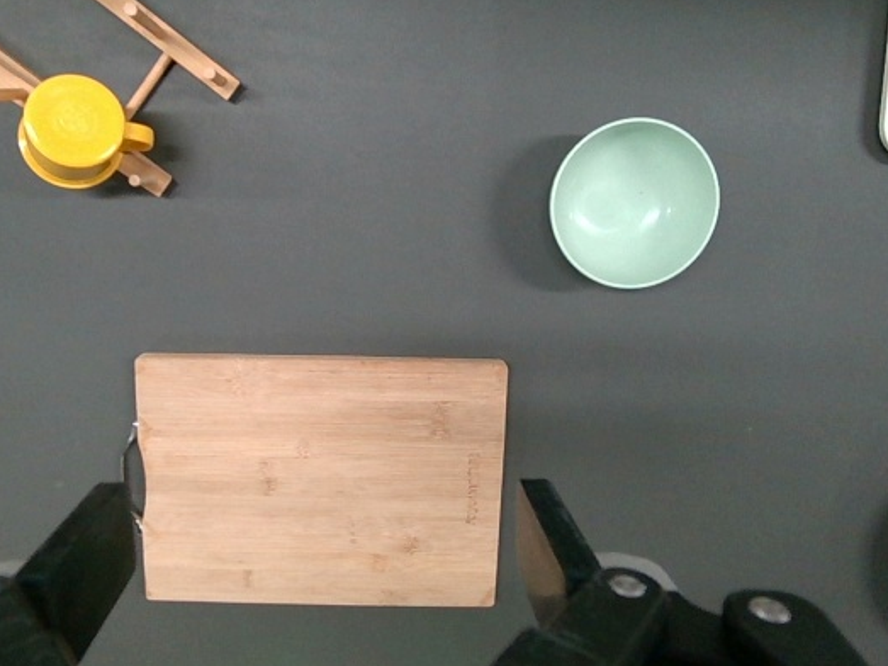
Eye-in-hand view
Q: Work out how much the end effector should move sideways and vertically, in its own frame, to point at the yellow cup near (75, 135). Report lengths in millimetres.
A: Move 196 millimetres to the left and 133 millimetres up.
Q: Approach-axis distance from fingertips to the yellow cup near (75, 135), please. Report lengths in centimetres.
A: About 30.8 centimetres, forward only.
